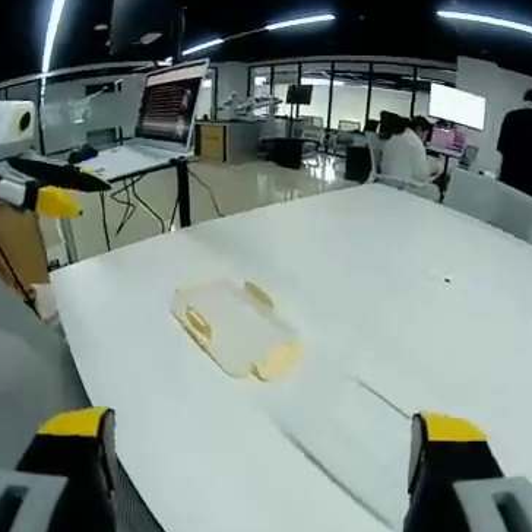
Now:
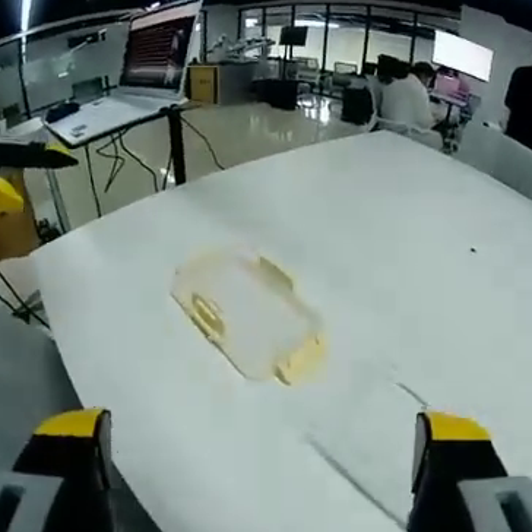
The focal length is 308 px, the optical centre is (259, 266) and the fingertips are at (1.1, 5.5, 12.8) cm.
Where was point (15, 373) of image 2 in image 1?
[28, 374]
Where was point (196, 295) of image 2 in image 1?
[189, 308]
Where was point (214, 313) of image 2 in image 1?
[204, 321]
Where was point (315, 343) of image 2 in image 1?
[290, 349]
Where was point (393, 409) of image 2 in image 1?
[360, 405]
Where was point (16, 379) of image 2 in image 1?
[29, 379]
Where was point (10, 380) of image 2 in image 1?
[23, 380]
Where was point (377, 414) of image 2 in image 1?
[347, 408]
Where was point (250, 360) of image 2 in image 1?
[232, 361]
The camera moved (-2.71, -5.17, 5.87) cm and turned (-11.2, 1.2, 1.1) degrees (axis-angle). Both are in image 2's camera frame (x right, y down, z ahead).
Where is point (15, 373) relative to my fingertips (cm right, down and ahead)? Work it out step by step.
In image 1: (28, 374)
Lens distortion: too large to triangulate
Depth ~ 20.4 cm
Right of the camera ~ -22.4 cm
Down from the camera ~ 9.8 cm
From the fingertips = (right, down, depth) - fingertips = (-22.4, 9.8, 20.4) - (1.1, 5.5, 12.8) = (-23.5, 4.3, 7.6) cm
Between the fingers? no
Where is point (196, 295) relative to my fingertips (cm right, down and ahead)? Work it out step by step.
In image 1: (189, 308)
Lens distortion: small
With the camera's turn undone = (189, 308) rotated by (11.2, -1.2, -1.1) degrees = (183, 249)
Shift in y = 249 - 295 = -46 px
Pixels from centre = 249 - 266 = -17 px
Depth = (focal length * move down - pixels from centre * move ahead) / shift = (308 * (-5.17) - (-17) * 5.87) / (-46) = (-1592.36 - (-99.79)) / (-46) = -1492.57 / (-46) = 32.4 cm
Right of the camera ~ -6.7 cm
Down from the camera ~ 3.2 cm
From the fingertips = (right, down, depth) - fingertips = (-6.7, 3.2, 32.4) - (1.1, 5.5, 12.8) = (-7.8, -2.3, 19.6) cm
Between the fingers? no
